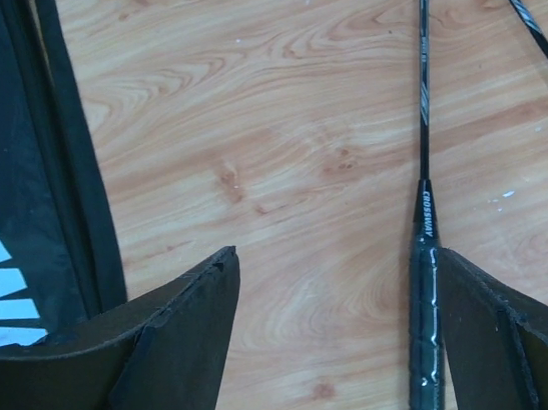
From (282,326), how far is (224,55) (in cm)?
21.8

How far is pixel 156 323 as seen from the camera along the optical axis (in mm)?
87

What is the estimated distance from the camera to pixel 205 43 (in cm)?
36.3

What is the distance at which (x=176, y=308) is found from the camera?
0.096m

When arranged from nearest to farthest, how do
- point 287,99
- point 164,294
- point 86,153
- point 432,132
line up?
1. point 164,294
2. point 432,132
3. point 287,99
4. point 86,153

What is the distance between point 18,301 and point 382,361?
28.0 cm

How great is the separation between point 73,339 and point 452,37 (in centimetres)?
33.0

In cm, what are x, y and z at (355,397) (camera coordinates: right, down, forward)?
(5.8, 13.9, 30.5)

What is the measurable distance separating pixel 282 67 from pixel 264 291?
0.175 meters

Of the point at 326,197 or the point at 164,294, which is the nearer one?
the point at 164,294

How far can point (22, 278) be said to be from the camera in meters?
0.363

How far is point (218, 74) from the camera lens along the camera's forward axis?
0.358 metres

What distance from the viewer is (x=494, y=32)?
31.0cm

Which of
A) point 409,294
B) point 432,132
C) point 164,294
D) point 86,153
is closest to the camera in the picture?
point 164,294

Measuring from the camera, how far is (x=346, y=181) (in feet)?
1.064

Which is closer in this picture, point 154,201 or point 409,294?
point 409,294

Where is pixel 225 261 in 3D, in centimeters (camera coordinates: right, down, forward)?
(-1.4, 1.7, 13.5)

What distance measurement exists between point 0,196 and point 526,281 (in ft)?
1.332

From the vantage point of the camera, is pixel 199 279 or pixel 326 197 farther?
pixel 326 197

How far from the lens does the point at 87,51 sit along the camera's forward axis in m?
0.387

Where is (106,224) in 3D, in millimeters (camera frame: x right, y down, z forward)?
(-129, 15, 362)

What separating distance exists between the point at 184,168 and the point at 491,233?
23.9cm

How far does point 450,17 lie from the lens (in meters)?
0.319
